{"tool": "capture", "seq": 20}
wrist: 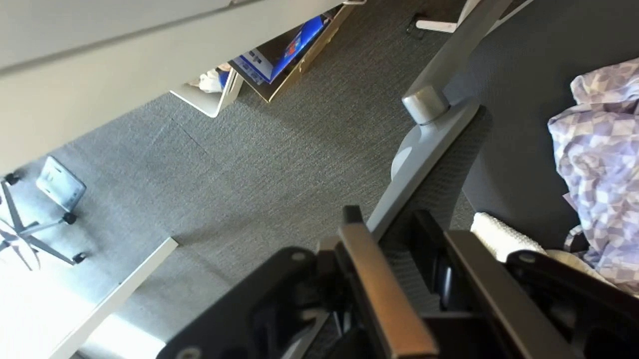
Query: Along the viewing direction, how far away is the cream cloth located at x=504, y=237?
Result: About 46.1 cm from the camera.
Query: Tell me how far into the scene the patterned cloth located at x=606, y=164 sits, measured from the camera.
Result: The depth is 36.9 cm.
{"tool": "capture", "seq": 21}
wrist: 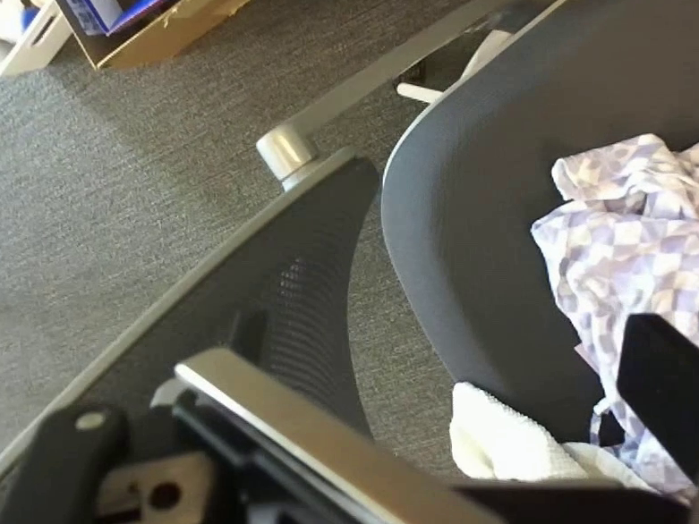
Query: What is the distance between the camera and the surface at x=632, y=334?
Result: 16.0 cm or so.
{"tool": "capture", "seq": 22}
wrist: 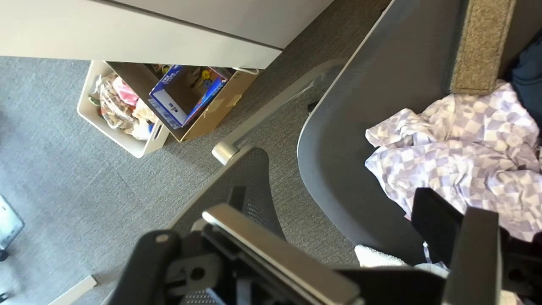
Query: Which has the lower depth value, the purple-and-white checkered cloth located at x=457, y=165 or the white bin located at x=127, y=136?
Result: The purple-and-white checkered cloth is nearer.
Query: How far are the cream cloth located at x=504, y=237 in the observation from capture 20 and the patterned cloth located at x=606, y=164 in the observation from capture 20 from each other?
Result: 13.9 cm
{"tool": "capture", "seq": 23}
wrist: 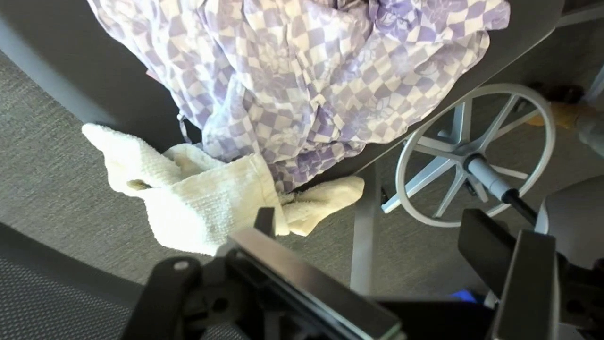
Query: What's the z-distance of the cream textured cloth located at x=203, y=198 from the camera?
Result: About 34.0 cm.
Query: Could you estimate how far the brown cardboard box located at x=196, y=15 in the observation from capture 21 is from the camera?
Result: Estimated at 107.4 cm.
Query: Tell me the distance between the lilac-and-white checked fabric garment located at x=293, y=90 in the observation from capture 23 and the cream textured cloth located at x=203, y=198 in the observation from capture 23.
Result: Around 13.7 cm, point to point.
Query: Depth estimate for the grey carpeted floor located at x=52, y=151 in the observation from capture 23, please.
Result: Approximately 115.5 cm.
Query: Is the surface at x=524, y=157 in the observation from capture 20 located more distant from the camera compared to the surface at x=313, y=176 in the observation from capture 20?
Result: no
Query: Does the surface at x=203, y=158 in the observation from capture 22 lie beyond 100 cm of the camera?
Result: yes
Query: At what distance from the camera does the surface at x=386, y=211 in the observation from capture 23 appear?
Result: The surface at x=386, y=211 in the observation from capture 23 sits about 143.0 cm away.
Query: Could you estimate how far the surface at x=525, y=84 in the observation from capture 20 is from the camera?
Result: 37.6 cm, roughly.
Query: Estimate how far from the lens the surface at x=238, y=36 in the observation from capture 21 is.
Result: Looks like 121.6 cm.
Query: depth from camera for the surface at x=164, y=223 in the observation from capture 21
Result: Looks like 140.1 cm.
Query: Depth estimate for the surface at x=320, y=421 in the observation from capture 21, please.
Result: Roughly 9.9 cm.
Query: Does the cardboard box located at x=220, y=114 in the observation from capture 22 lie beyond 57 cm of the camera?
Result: yes
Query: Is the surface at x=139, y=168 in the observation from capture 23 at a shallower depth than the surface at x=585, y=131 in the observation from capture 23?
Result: yes
